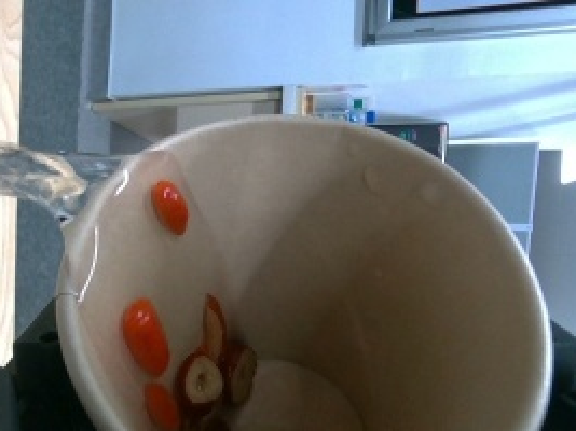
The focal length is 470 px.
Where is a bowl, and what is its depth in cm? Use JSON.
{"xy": [354, 253], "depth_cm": 11.5}
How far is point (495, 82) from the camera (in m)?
1.324
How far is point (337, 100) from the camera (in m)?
1.481
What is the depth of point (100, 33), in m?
1.591
